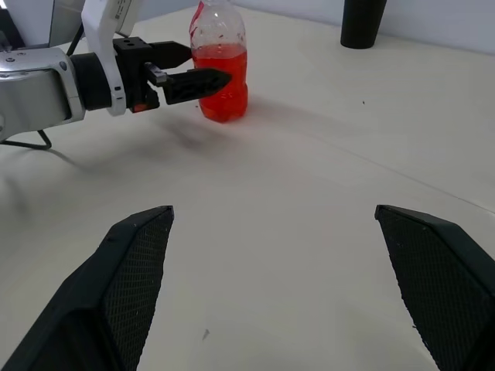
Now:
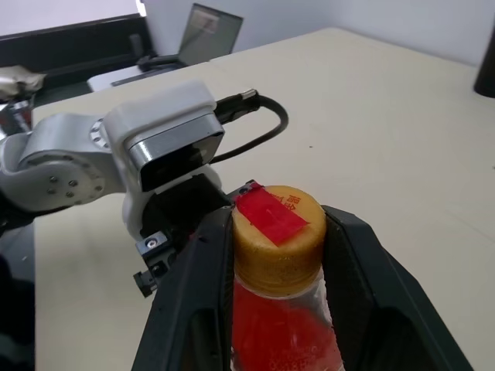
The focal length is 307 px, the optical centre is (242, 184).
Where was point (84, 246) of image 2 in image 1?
out of view
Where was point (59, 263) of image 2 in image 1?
out of view
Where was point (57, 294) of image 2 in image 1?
out of view
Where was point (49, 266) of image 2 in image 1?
out of view
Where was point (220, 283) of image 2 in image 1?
on the gripper
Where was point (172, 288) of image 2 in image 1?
on the gripper
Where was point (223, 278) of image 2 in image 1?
on the gripper
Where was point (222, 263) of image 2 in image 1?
on the gripper
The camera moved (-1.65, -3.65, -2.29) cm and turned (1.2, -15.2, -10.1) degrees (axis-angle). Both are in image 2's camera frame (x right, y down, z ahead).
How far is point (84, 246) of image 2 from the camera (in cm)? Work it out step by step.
Same point in image 1: out of view, so can't triangulate
Depth by eye ≈ 32.9 cm
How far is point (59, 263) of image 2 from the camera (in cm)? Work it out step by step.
Same point in image 1: out of view, so can't triangulate
Depth by eye ≈ 31.3 cm
